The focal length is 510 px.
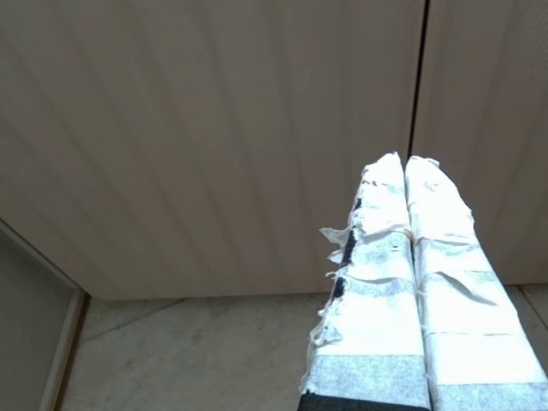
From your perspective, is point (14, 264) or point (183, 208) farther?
point (14, 264)

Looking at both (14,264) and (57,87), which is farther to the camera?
(14,264)

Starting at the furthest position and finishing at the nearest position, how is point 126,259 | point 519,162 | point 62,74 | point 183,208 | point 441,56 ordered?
point 126,259, point 183,208, point 519,162, point 62,74, point 441,56

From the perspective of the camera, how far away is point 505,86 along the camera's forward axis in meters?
0.36

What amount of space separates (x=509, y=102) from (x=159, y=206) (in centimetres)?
34.1

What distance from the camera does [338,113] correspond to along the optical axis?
0.40 metres

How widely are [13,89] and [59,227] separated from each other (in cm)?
21.0

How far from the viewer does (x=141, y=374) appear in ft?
2.44

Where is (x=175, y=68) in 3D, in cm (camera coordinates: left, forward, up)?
(6.6, 37.0, 9.5)

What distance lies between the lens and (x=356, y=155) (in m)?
0.44

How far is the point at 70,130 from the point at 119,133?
3.7 centimetres

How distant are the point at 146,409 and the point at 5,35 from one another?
52.0 centimetres

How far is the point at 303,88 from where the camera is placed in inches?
14.88

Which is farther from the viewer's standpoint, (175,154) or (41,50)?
(175,154)

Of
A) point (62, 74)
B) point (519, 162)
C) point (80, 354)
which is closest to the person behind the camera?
point (62, 74)

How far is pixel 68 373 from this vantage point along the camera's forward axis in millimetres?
755

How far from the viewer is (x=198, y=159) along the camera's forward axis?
0.46 meters

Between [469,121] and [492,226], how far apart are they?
0.19 meters

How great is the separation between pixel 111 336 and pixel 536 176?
2.027 feet

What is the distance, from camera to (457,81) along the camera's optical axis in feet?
1.18

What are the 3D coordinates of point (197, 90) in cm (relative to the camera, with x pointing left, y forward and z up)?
(5.4, 38.8, 8.4)

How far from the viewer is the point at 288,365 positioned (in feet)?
2.35

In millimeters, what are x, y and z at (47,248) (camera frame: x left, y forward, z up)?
(251, 629, -49)
